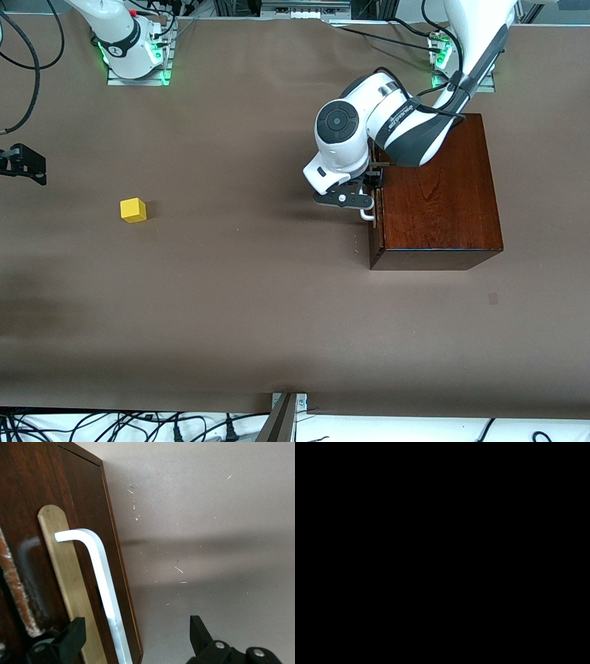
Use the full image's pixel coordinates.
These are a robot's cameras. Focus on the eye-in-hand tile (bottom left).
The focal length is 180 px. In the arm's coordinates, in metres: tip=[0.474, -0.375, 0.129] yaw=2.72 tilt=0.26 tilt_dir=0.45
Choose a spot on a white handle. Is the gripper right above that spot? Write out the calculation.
White handle: pixel (99, 576)
Spot straight below the gripper: (156, 569)
Gap right in the picture ≈ -0.025 m
Gap up in the picture ≈ 0.053 m, ignoring height (the point only appears below the landing spot because of the viewpoint)
Picture right, in the arm's axes = (cos(yaw), sin(yaw)) = (cos(2.72), sin(2.72)) = (-0.912, 0.409)
Picture up, in the arm's axes = (-sin(yaw), cos(yaw)) = (-0.409, -0.912)
Move = gap right × picture right + gap up × picture up = -0.025 × (-0.912, 0.409) + 0.053 × (-0.409, -0.912) = (0.001, -0.059) m
New position = tip + move = (0.474, -0.375) + (0.001, -0.059) = (0.475, -0.434) m
Length of the move = √(0.001² + (-0.059)²) = 0.059 m
Lined up (within 0.02 m)? 0.059 ≥ 0.02, so no
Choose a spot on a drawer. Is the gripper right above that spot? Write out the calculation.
Drawer: pixel (88, 534)
Spot straight below the gripper: (156, 569)
Gap right in the picture ≈ -0.031 m
Gap up in the picture ≈ 0.084 m
Picture right, in the arm's axes = (cos(yaw), sin(yaw)) = (cos(2.72), sin(2.72)) = (-0.912, 0.409)
Picture up, in the arm's axes = (-sin(yaw), cos(yaw)) = (-0.409, -0.912)
Move = gap right × picture right + gap up × picture up = -0.031 × (-0.912, 0.409) + 0.084 × (-0.409, -0.912) = (-0.006, -0.089) m
New position = tip + move = (0.474, -0.375) + (-0.006, -0.089) = (0.468, -0.464) m
Length of the move = √((-0.006)² + (-0.089)²) = 0.089 m
Lined up (within 0.02 m)? 0.089 ≥ 0.02, so no
